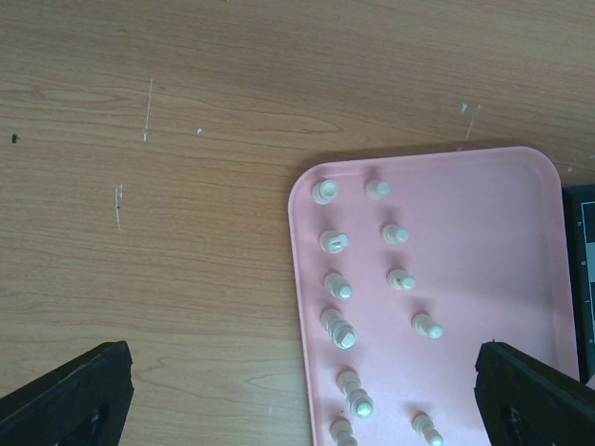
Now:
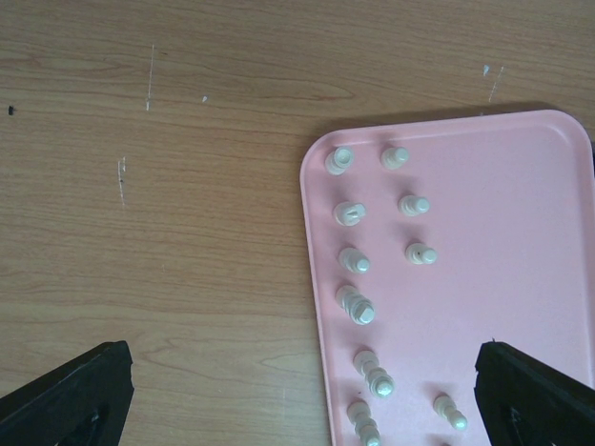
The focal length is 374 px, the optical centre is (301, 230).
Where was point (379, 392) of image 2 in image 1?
[359, 412]
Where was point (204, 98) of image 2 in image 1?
[199, 130]
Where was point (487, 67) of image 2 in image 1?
[465, 105]
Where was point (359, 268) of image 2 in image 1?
[342, 295]
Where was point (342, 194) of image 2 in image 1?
[328, 223]
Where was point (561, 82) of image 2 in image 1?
[533, 120]
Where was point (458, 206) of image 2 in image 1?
[437, 235]
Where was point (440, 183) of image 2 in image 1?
[420, 213]
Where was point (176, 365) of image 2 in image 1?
[167, 384]
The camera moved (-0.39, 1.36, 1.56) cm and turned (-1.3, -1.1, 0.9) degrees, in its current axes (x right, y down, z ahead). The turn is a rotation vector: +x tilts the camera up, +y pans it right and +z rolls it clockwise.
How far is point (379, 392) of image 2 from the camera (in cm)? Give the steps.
Match in image 1: (359, 412)
Lens distortion: small
With the camera's turn undone = (359, 412) rotated by (1.3, 1.1, -0.9) degrees = (368, 401)
Disparity in x = 368 - 379 = -11 px
Pixels from centre = 368 - 301 = 67 px
Depth = (focal length · move right - pixels from centre · move ahead) / disparity = (374 · (-0.39) - 67 · 1.56) / (-11) = (-145.86 - 104.52) / (-11) = -250.38 / (-11) = 22.8 cm
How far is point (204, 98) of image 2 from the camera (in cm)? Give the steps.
Match in image 1: (199, 130)
Lens distortion: small
With the camera's turn undone = (199, 130) rotated by (1.3, 1.1, -0.9) degrees = (204, 123)
Disparity in y = 123 - 98 = 25 px
Pixels from centre = 123 - 230 = -107 px
Depth = (focal length · move down - pixels from centre · move ahead) / disparity = (374 · 1.36 - (-107) · 1.56) / 25 = (508.64 - (-166.92)) / 25 = 675.56 / 25 = 27.0 cm
